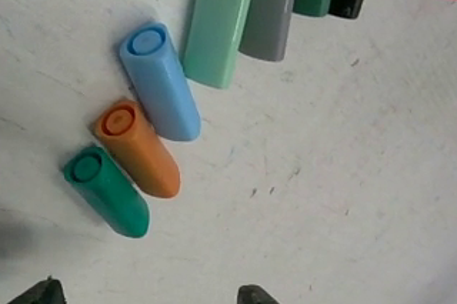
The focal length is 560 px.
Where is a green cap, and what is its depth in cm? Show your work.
Location: (90, 170)
Endpoints: (94, 208), (127, 179)
Size in pixels = √((127 − 94)² + (208 − 179)²) = 44 px
True size ≈ 1.2 cm
Distance from the camera = focal length × true size / size in pixels = 560 × 1.2 / 44 = 15.3 cm
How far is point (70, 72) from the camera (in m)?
0.125
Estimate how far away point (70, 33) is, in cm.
11.9
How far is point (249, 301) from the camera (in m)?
0.127
